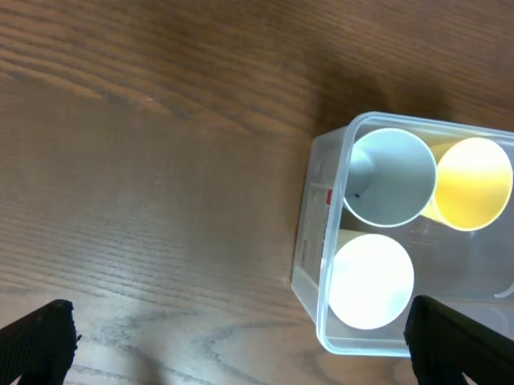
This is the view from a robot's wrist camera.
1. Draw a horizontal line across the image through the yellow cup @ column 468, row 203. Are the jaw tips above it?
No.
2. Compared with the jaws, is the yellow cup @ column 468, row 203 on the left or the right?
The answer is right.
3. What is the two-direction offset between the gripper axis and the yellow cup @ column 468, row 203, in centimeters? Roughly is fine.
Move 21 centimeters right and 7 centimeters down.
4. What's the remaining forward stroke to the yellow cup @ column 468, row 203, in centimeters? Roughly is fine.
20 centimeters forward.
